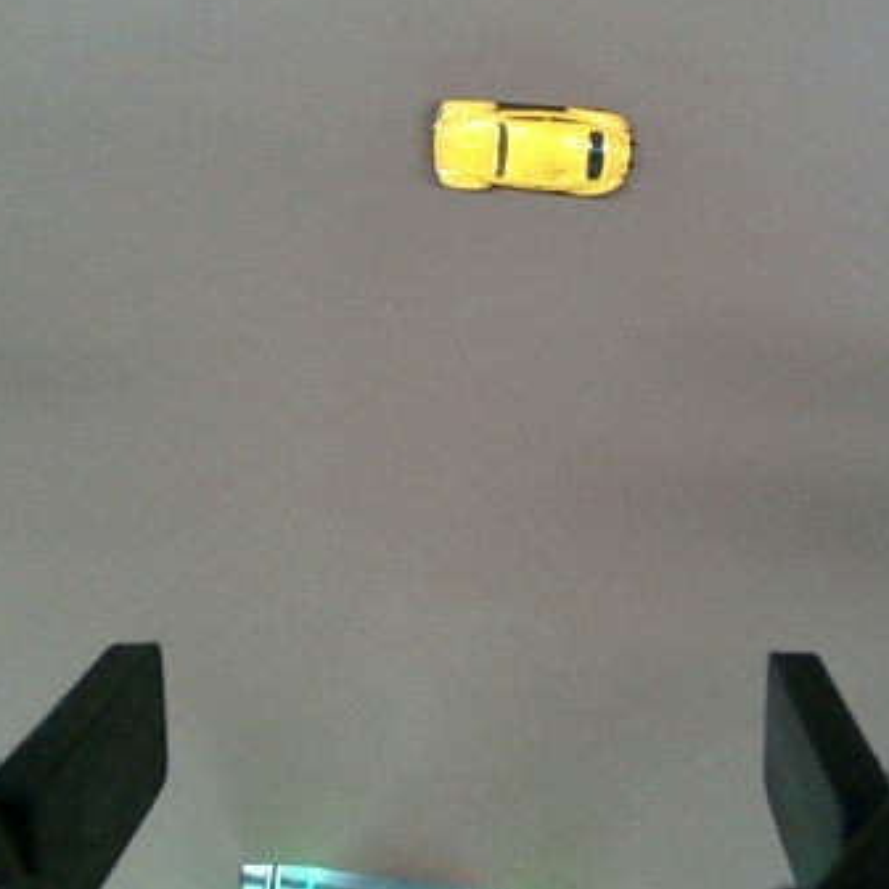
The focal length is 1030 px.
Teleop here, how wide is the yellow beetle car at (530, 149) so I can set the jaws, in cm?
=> 4.5
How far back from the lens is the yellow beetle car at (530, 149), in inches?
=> 21.1
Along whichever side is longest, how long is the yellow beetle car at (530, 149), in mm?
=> 109
